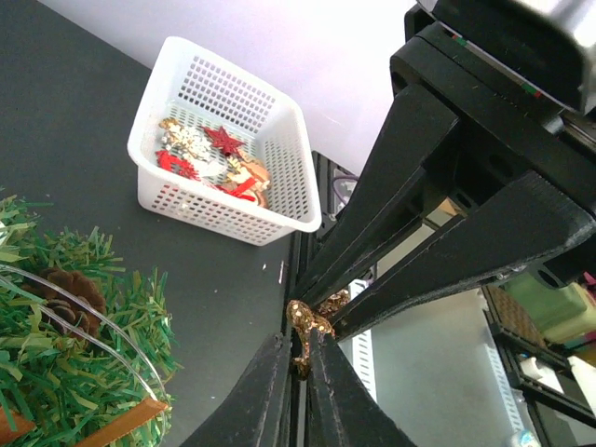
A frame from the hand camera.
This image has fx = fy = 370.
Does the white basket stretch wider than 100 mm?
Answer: yes
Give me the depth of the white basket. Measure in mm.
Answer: approximately 658 mm
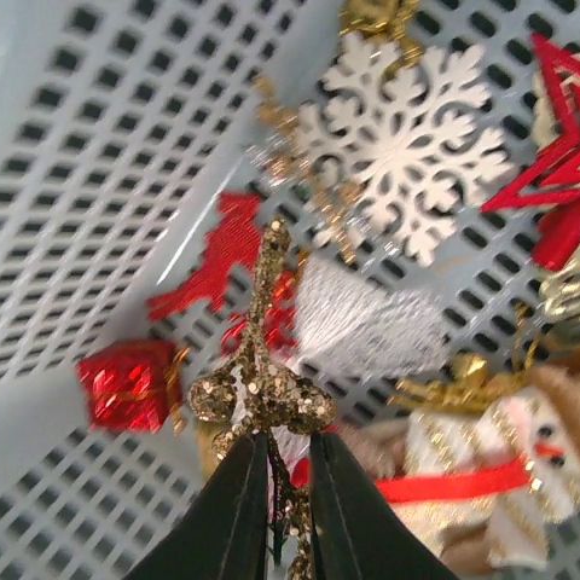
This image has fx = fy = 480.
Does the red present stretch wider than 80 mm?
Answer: no
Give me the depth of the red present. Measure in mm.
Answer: approximately 196 mm
